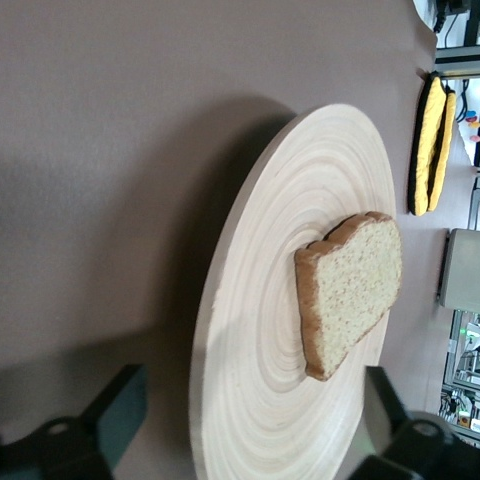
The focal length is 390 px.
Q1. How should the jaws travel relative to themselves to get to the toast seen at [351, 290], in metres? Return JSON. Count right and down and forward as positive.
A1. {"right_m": 0.072, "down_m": -0.008, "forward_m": 0.168}

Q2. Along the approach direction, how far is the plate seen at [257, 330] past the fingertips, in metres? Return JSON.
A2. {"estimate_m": 0.089}

